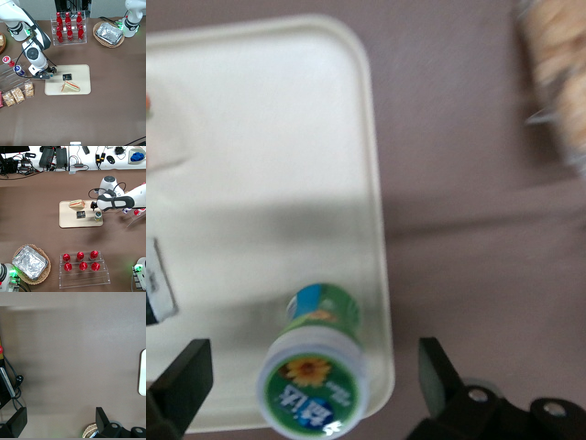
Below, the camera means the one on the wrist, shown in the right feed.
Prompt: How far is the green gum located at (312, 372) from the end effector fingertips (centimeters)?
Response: 2.1 centimeters

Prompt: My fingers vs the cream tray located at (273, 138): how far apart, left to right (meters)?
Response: left: 0.033 meters

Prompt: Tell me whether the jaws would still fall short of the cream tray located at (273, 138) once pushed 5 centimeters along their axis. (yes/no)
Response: yes

